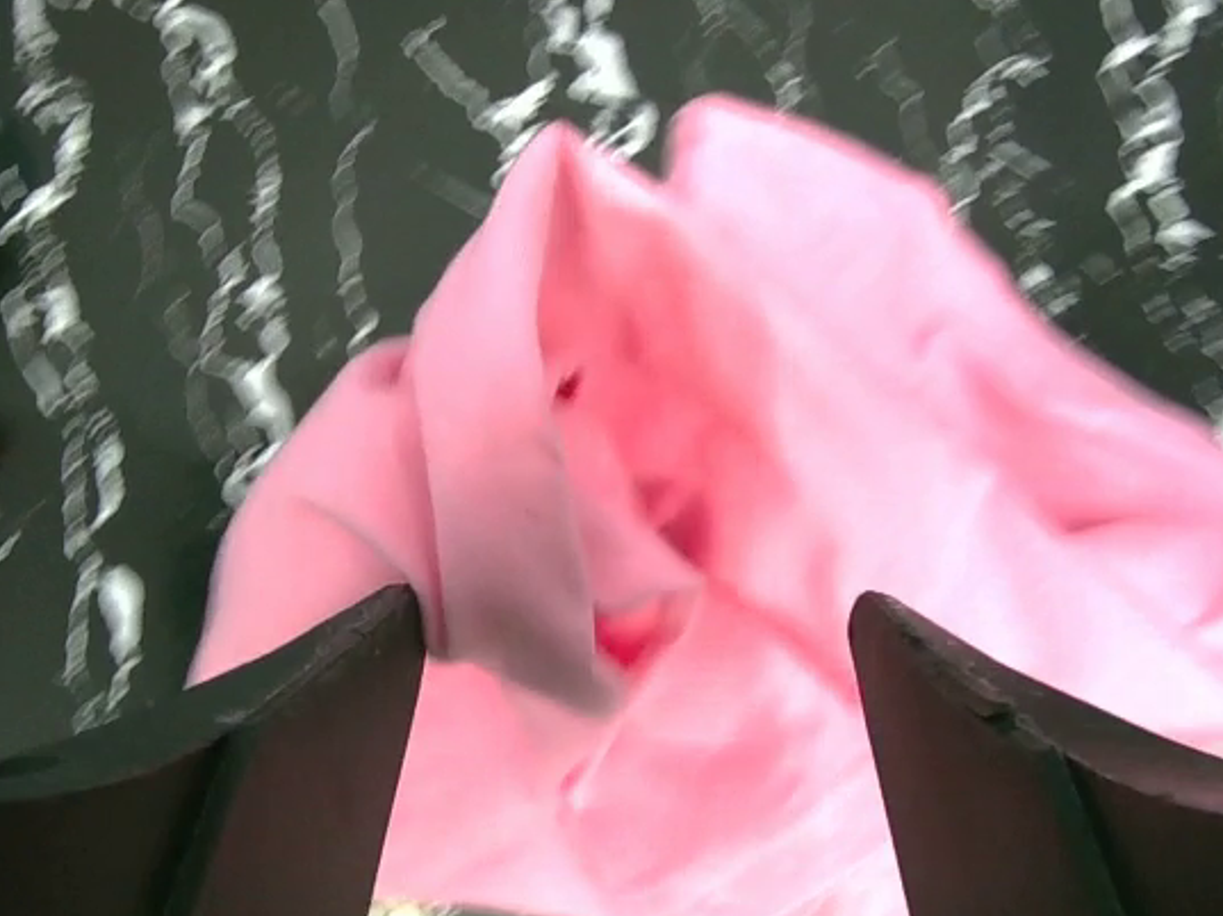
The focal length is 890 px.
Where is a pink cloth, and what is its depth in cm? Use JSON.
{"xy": [709, 402], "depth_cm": 22.6}
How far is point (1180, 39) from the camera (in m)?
0.319
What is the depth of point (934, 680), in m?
0.111
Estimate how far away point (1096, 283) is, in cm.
30.2
